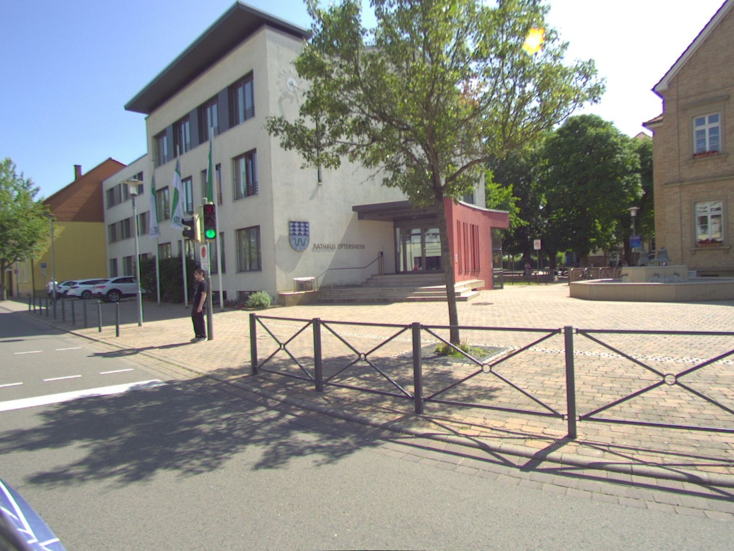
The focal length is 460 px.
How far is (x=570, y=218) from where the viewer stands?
133 feet

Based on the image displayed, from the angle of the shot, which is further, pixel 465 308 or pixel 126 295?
pixel 126 295

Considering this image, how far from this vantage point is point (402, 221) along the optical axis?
23599 mm

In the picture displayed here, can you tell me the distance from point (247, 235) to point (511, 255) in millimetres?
29573

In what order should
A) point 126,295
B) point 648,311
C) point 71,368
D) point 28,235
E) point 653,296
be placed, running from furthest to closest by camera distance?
point 28,235 → point 126,295 → point 653,296 → point 648,311 → point 71,368

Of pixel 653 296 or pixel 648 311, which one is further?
pixel 653 296

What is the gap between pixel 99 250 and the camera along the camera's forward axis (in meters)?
45.9

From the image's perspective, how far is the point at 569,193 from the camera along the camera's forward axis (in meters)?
37.7

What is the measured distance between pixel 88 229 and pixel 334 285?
3566 cm

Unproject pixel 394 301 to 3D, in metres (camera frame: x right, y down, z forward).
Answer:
(1.11, 1.01, 18.33)

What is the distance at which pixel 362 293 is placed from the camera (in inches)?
769

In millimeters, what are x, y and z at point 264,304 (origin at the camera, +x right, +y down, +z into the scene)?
(-4007, 1112, 17999)

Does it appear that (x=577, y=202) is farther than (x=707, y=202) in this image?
Yes

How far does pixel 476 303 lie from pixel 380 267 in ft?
23.7

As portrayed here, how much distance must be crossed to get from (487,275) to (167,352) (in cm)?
1965

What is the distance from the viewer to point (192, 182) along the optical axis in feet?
80.0

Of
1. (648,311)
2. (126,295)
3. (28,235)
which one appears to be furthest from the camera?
(28,235)

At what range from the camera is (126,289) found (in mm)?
29180

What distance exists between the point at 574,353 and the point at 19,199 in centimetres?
4596

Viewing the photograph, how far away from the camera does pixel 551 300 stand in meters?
16.6

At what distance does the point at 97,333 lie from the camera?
13.7 m

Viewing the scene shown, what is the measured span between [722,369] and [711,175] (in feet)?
65.6

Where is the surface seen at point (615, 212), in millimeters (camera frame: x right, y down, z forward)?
(21176, -5173, 38529)
